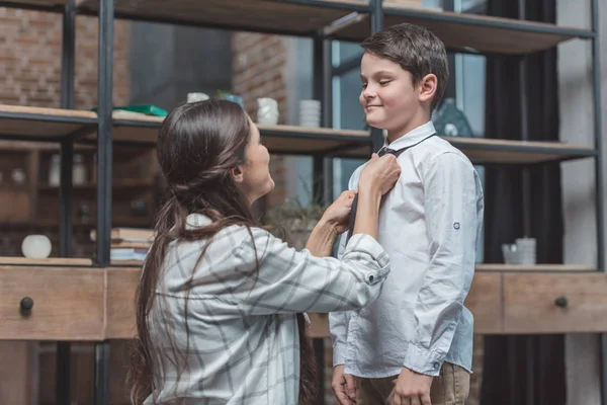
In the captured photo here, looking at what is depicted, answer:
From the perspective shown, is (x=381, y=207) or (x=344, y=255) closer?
(x=344, y=255)

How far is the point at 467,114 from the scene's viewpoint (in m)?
4.33

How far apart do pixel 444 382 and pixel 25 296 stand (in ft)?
4.77

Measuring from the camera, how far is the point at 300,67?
16.8 ft

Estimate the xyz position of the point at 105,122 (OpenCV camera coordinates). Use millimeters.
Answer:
(-650, -264, 2842)

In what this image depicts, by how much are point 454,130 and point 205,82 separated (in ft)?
11.8

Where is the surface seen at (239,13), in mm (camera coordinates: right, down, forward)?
(-244, -715, 3279)

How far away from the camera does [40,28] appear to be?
646cm

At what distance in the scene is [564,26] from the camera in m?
3.51

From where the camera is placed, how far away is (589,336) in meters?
3.57

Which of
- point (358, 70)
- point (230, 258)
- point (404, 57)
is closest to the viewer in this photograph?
point (230, 258)

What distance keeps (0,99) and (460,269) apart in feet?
17.2

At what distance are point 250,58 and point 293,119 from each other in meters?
0.99

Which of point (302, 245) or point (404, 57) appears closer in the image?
point (404, 57)

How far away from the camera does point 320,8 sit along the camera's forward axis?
3.20 metres

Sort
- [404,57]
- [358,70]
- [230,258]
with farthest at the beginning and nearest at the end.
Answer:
[358,70] → [404,57] → [230,258]

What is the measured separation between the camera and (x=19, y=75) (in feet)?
21.1

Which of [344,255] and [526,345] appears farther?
[526,345]

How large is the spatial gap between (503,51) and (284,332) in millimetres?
2634

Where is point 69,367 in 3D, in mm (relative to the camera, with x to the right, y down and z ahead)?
(-833, 585, 3078)

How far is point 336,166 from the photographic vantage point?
499 cm

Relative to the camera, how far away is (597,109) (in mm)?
3443

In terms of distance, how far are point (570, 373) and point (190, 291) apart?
2.63 metres
